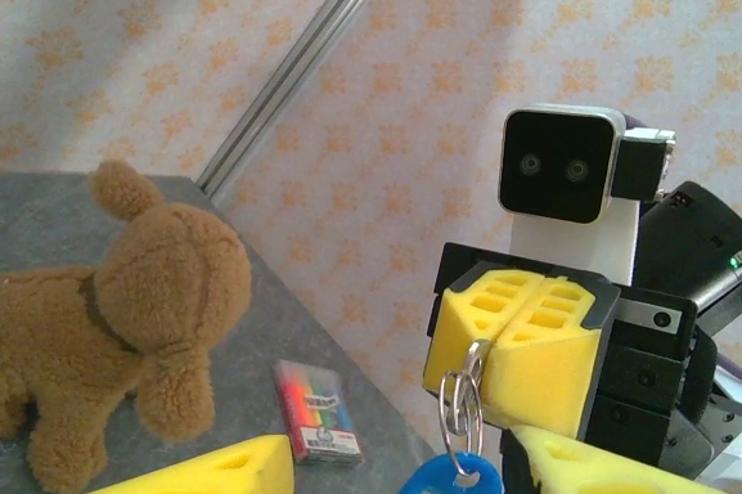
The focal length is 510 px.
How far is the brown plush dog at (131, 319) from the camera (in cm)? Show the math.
Actual span ≈ 20.3 cm
Edges: (36, 417), (225, 224)
Span in pixels = √((225 − 36)² + (417 − 224)²) = 270 px
Depth = focal length × actual span / span in pixels = 510 × 20.3 / 270 = 38.3 cm
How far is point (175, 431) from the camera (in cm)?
35.5
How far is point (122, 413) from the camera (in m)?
0.460
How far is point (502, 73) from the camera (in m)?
0.729
